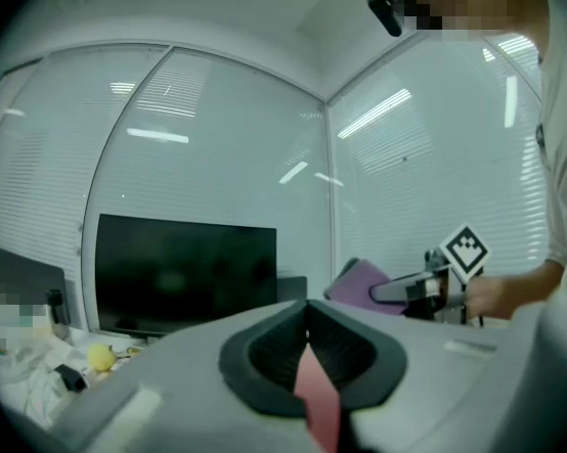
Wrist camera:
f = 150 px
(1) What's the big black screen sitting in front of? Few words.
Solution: Glass panels with blinds
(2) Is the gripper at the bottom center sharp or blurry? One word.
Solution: Blurry
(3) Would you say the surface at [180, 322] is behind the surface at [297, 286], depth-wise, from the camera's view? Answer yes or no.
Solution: no
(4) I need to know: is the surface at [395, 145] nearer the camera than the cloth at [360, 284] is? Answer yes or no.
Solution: no
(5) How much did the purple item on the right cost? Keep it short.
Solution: Can't tell from a photo
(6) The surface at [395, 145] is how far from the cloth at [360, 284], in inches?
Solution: 31.7 in
